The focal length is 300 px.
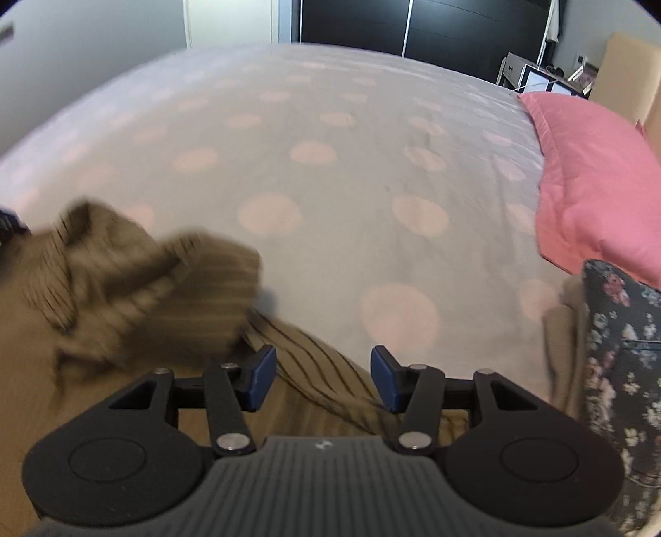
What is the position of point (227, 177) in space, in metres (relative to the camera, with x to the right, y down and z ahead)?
(-0.135, -0.124, 0.379)

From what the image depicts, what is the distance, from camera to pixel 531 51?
1.34m

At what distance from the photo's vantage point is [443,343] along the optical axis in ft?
0.82

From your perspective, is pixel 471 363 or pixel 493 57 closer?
pixel 471 363

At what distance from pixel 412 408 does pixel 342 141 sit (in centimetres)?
46.1

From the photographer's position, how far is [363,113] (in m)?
0.55

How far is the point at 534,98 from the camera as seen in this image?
66.5 cm

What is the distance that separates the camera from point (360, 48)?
1.77 m

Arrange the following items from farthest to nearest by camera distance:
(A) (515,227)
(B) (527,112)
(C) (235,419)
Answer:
1. (B) (527,112)
2. (A) (515,227)
3. (C) (235,419)

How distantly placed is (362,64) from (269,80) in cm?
37.0

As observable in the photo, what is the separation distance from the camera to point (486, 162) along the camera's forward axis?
47.3 centimetres

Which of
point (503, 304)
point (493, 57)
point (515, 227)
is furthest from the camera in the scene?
point (493, 57)

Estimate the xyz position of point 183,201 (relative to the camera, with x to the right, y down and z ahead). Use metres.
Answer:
(-0.181, -0.085, 0.343)

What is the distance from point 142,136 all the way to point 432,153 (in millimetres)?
531

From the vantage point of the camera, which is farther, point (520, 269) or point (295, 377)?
point (520, 269)

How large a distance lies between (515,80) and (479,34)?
0.74 metres

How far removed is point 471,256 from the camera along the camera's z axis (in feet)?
1.05

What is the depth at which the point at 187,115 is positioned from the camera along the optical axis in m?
0.51

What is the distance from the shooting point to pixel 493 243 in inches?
13.29

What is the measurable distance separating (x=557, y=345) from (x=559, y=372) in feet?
0.10

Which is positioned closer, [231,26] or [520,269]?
[520,269]

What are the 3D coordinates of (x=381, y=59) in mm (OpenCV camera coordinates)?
(197, -781, 925)

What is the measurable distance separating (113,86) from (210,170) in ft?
2.86
